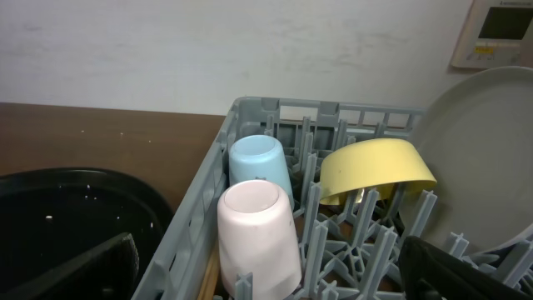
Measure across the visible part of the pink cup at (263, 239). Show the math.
Actual size ≈ 6.1 cm
Endpoints: (219, 243), (296, 237)
Size in the image = √((296 - 219)² + (243 - 237)²) = 77 px
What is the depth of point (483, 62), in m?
0.54
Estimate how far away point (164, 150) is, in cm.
48.3
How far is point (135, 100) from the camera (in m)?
0.63
